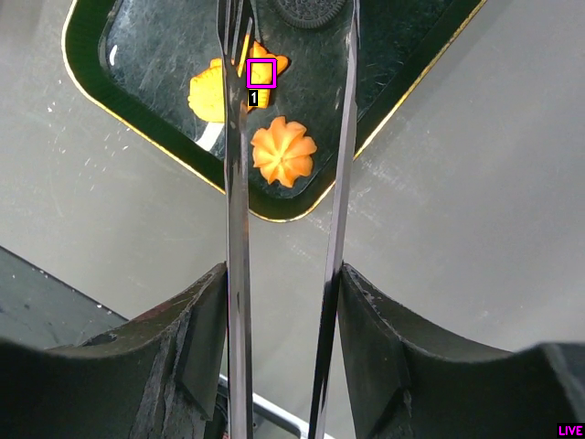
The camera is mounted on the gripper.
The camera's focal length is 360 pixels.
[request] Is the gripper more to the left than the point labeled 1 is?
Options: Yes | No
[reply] No
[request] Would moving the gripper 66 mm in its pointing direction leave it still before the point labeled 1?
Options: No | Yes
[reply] Yes
